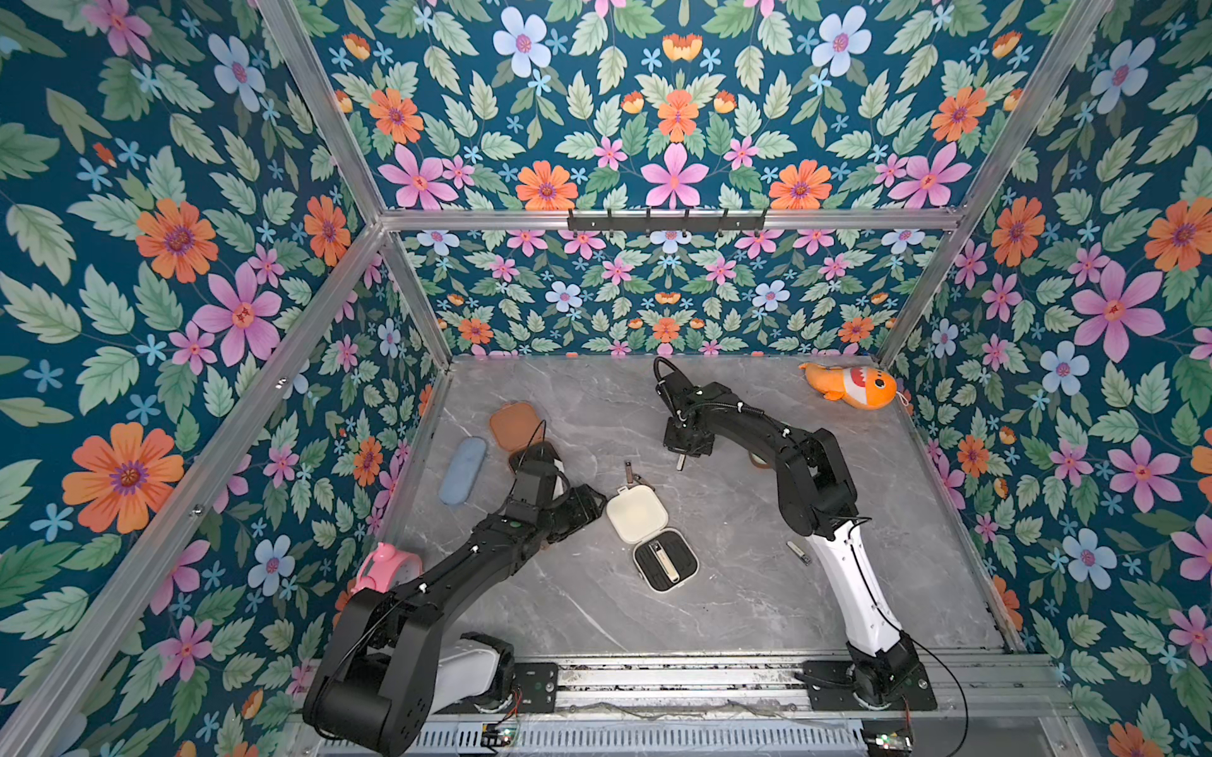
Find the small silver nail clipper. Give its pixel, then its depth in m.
(794, 549), 0.900 m
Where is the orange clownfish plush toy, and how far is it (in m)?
(861, 386), 1.058 m
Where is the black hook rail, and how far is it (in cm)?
(608, 222), 93.9 cm
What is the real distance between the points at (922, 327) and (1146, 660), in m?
0.727
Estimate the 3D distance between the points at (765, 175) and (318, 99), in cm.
79.2
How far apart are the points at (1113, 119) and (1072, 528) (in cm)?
61.8
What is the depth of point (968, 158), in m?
0.871
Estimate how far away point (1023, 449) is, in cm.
83.9
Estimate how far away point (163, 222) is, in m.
0.548
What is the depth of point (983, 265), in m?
0.920
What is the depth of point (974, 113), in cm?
81.0
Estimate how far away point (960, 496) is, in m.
1.001
